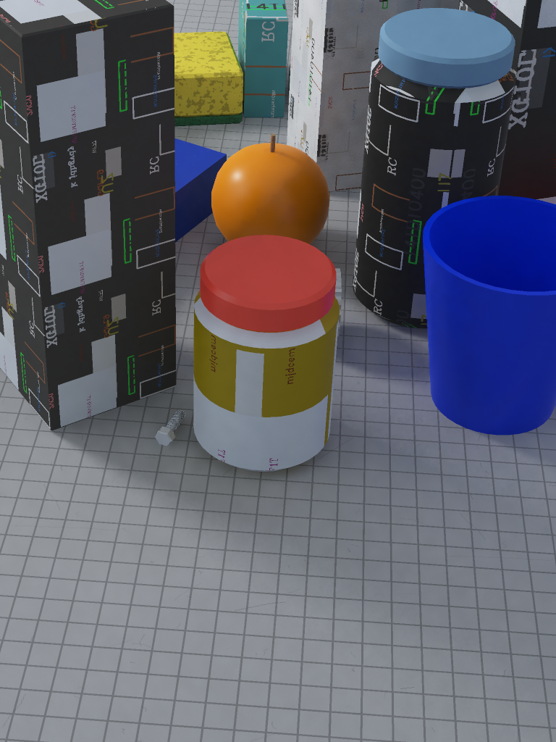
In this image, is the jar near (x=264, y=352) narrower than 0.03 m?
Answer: No
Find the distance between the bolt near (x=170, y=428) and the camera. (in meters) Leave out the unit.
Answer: 0.645
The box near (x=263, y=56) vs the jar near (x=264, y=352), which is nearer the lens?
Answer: jar
